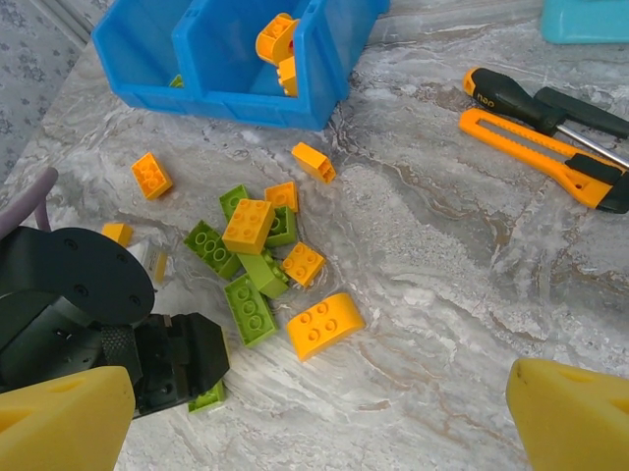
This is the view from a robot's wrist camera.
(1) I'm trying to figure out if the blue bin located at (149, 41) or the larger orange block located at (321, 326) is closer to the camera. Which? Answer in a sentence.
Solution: Checking the blue bin located at (149, 41) against the larger orange block located at (321, 326), the one with less depth is the larger orange block.
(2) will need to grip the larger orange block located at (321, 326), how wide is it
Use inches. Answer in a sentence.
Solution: A gripper closing on the larger orange block located at (321, 326) needs an opening of about 1.3 inches.
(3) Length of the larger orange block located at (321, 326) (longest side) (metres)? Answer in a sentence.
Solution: At full length, the larger orange block located at (321, 326) measures close to 0.060 metres.
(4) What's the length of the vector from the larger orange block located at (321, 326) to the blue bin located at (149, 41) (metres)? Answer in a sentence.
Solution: The direct distance between the larger orange block located at (321, 326) and the blue bin located at (149, 41) works out to 0.455 metres.
